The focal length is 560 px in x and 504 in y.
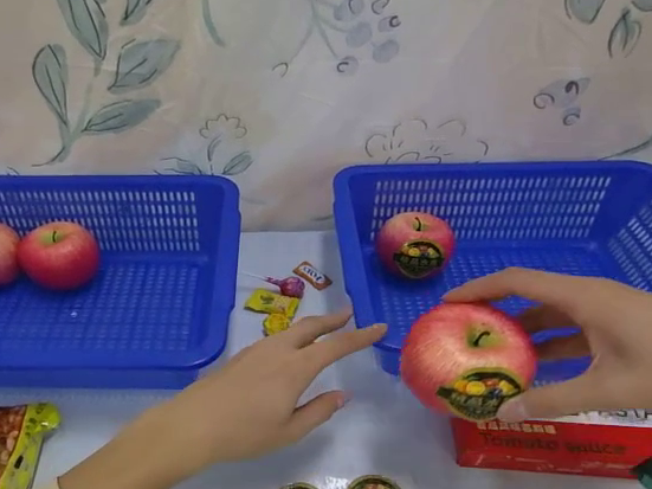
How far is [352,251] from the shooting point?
503 mm

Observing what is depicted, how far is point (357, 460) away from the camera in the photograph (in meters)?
0.458

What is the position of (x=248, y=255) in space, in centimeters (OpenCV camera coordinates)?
(-9.1, 1.4, 64.6)

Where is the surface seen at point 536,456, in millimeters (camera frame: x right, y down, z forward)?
(165, 187, 450)

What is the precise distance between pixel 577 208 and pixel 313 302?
0.325m

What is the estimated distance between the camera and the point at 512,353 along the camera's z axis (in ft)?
1.127

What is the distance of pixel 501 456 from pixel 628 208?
0.359 m

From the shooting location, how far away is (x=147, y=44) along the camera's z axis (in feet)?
1.609

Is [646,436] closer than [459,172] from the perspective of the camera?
Yes

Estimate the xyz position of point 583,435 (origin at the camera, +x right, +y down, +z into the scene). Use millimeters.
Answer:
(203, 169, 459)

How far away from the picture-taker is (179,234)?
2.035ft

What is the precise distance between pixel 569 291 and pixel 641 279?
342 millimetres

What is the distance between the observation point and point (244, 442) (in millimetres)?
340

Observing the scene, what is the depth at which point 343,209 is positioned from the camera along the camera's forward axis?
0.558m

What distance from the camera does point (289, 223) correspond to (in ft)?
2.216

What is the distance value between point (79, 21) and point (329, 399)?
0.407 metres

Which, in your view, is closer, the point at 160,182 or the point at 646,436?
the point at 646,436

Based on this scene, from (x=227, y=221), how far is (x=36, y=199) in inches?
9.22

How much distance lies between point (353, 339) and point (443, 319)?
0.214ft

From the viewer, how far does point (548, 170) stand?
2.141 ft
